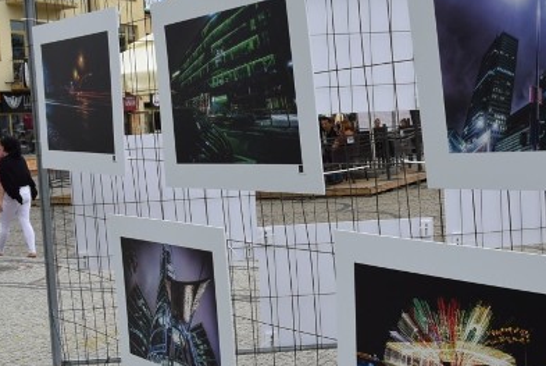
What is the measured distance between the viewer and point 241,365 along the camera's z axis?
620 centimetres

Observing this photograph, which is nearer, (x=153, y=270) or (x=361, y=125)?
(x=153, y=270)

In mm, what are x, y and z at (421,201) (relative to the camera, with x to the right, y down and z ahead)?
(729, 88, 4628)

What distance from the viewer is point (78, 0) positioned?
6173 mm

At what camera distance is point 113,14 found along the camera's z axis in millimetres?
4327

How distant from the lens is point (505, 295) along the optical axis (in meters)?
2.46

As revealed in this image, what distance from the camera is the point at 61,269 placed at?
10.6 m

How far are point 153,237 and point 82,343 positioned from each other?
11.5ft

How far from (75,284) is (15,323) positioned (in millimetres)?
1390

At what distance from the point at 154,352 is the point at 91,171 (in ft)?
3.27

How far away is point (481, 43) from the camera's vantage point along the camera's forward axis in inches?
97.8

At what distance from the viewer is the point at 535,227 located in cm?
525

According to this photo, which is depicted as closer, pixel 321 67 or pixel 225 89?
pixel 225 89

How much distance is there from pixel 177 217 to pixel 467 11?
11.0 feet

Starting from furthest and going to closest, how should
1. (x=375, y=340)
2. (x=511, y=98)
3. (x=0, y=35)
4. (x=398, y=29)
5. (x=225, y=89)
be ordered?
(x=0, y=35) > (x=398, y=29) > (x=225, y=89) > (x=375, y=340) > (x=511, y=98)

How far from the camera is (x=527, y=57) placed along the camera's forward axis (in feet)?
7.79

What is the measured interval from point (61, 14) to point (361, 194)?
2466 millimetres

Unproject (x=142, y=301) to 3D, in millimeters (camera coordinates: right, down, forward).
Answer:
(-589, 533, 4288)

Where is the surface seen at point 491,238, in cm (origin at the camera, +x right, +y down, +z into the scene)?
(128, 33, 552)

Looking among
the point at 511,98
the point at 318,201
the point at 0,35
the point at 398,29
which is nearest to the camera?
the point at 511,98

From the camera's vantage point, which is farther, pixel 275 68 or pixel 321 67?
pixel 321 67

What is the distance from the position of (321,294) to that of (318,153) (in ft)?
7.87

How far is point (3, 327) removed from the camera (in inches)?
320
